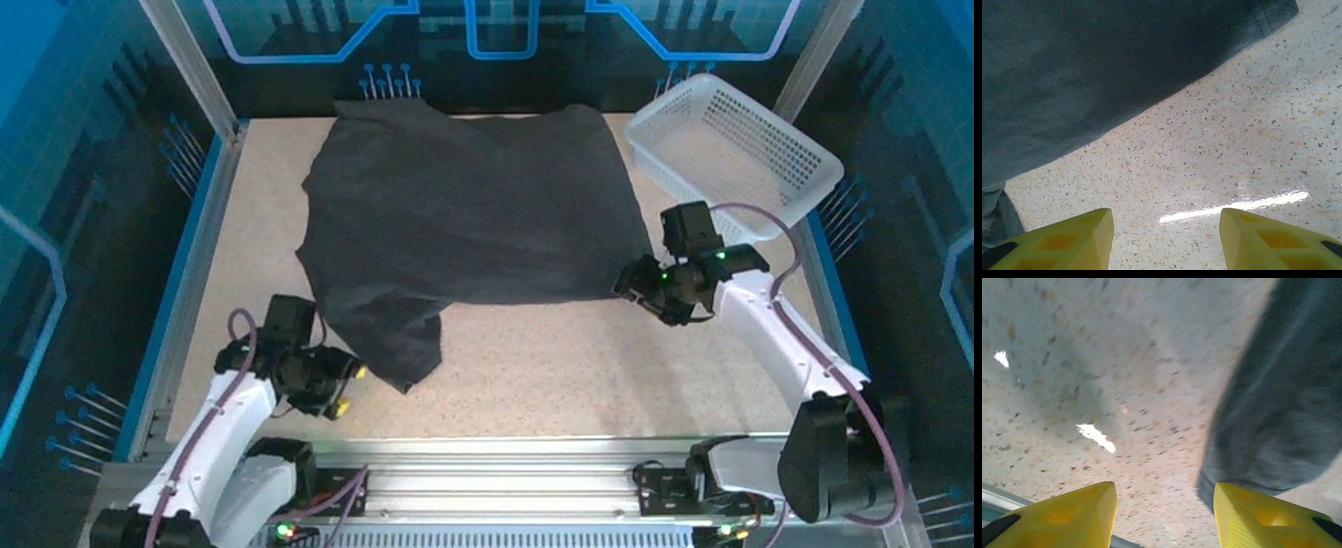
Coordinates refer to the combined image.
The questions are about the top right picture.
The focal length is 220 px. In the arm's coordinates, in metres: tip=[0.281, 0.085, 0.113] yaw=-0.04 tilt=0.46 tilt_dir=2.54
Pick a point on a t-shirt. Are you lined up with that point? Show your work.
T-shirt: pixel (1094, 73)
Going straight down, the gripper lands at: (1213, 153)
Gap right in the image ≈ -0.106 m
Gap up in the image ≈ 0.069 m
Image right, in the arm's axes = (cos(yaw), sin(yaw)) = (cos(-0.04), sin(-0.04)) = (0.999, -0.040)
Image up, in the arm's axes = (-sin(yaw), cos(yaw)) = (0.040, 0.999)
Move = gap right * image right + gap up * image up = -0.106 * (0.999, -0.040) + 0.069 * (0.040, 0.999) = (-0.103, 0.073) m
Goal = tip + move = (0.281, 0.085) + (-0.103, 0.073) = (0.178, 0.158) m
Distance to move = sqrt((-0.103)^2 + 0.073^2) = 0.126 m
Lined up (within 0.02 m)? 0.126 >= 0.02, so no
